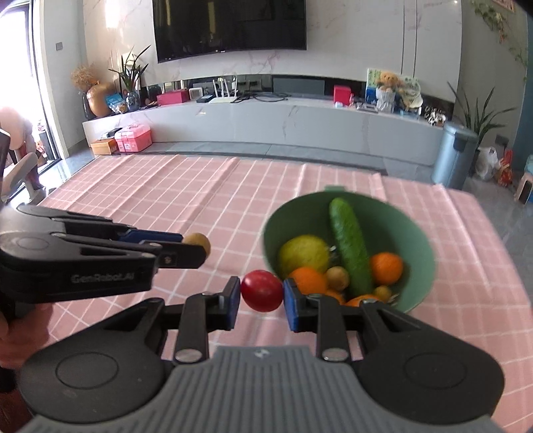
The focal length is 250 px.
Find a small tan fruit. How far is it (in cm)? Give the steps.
Location: (337, 278)
Edge pixels: (333, 266), (342, 291)
Size in pixels = sqrt((342 - 333)**2 + (291 - 266)**2) = 27 px
True size ~ 2.9 cm
Depth = focal length * true size / size in pixels = 250 * 2.9 / 27 = 26.9 cm
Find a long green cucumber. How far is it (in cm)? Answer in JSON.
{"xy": [350, 246], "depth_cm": 28.1}
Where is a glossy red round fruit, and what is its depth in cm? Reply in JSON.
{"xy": [262, 290], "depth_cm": 12.5}
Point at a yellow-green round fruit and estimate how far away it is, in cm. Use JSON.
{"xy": [304, 254], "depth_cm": 26.5}
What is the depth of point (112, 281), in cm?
8.8
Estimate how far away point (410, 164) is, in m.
1.492
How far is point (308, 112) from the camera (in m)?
1.521
